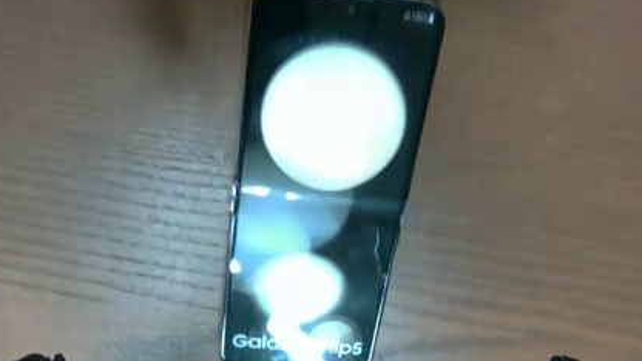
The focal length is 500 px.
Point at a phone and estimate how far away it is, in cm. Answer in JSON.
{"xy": [346, 39], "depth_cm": 18.2}
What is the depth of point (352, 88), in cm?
18.9
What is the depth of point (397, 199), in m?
0.208
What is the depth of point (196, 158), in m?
0.201
